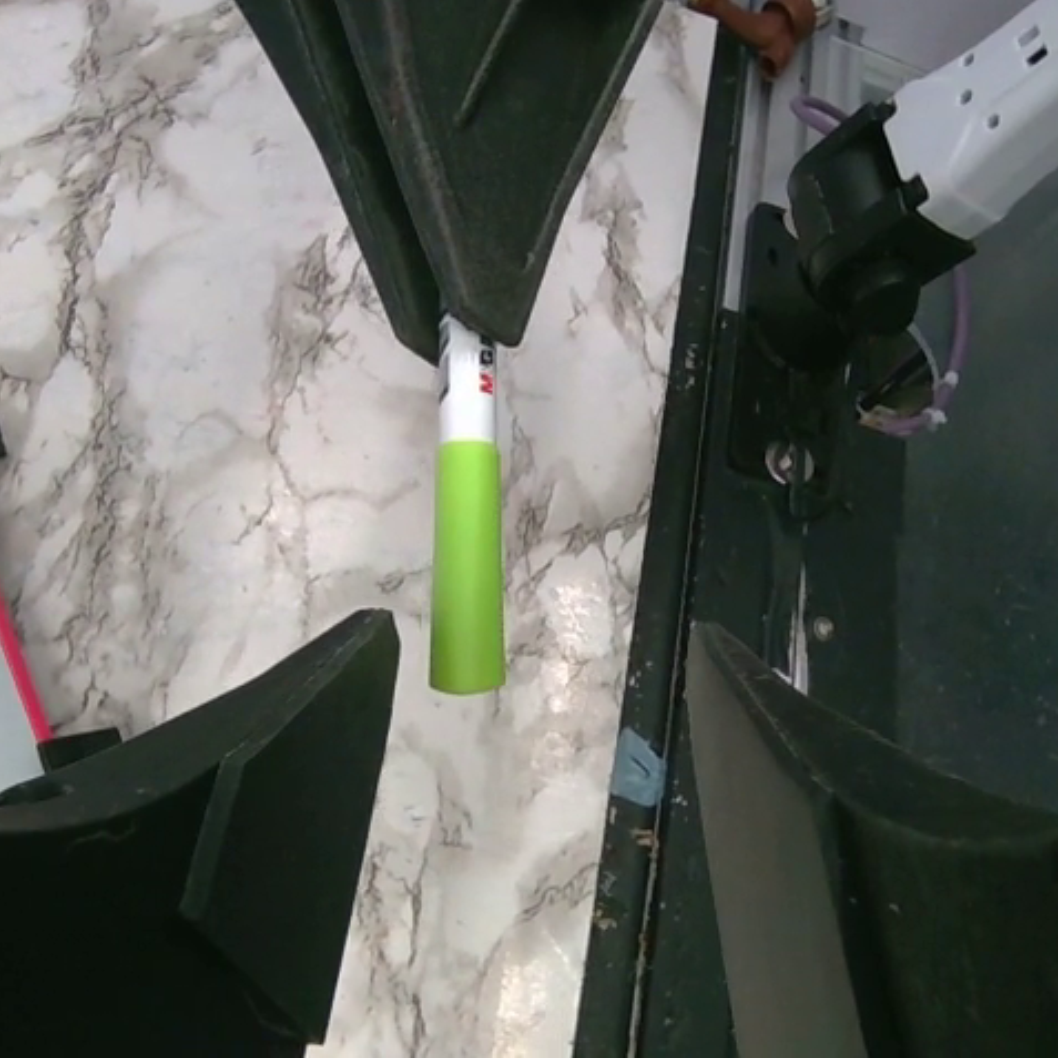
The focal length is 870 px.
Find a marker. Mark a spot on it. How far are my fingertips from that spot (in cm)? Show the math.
Where the fingertips would meet: pixel (531, 646), depth ≈ 14.9 cm
Marker: pixel (466, 560), depth ≈ 14.0 cm
Ahead = object depth - fingertip depth = 14.0 - 14.9 = -0.9 cm
Right of the fingertips ≈ -1.0 cm
Down from the fingertips ≈ -1.5 cm
Distance = √(ahead² + right² + down²) = √((-0.9)² + (-1.0)² + (-1.5)²) = 2.0 cm
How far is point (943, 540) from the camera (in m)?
0.519
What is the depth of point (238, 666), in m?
0.387
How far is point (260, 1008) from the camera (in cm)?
9.0
